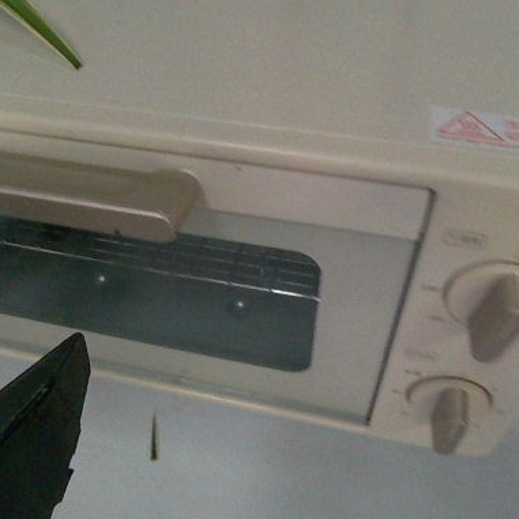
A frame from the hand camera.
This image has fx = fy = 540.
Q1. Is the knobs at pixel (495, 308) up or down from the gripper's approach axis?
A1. down

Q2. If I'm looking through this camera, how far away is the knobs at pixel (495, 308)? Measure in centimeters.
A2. 18.9 centimeters

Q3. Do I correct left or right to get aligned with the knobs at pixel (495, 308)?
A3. right

